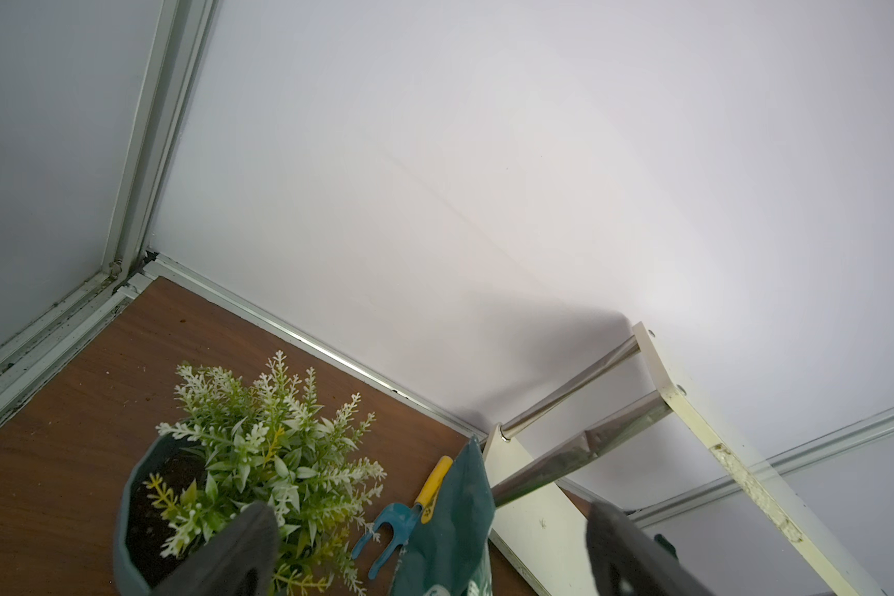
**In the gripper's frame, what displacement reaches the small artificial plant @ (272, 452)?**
left: 9.4 centimetres / down: 8.5 centimetres / forward: 9.1 centimetres

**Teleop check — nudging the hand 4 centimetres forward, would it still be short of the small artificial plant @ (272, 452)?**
yes

